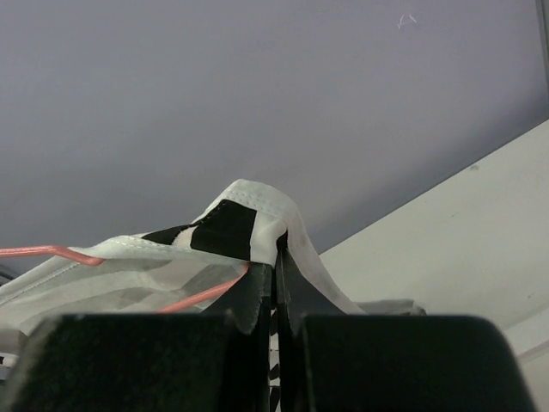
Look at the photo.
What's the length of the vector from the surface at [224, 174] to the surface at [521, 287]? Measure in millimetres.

About 470 millimetres

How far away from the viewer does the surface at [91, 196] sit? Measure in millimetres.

About 579 millimetres

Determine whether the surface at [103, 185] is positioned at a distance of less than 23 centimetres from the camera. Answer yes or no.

No

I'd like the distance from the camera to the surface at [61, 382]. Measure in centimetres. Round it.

About 3 centimetres

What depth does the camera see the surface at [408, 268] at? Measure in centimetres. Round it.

About 54 centimetres

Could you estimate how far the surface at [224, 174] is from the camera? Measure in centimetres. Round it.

About 59 centimetres

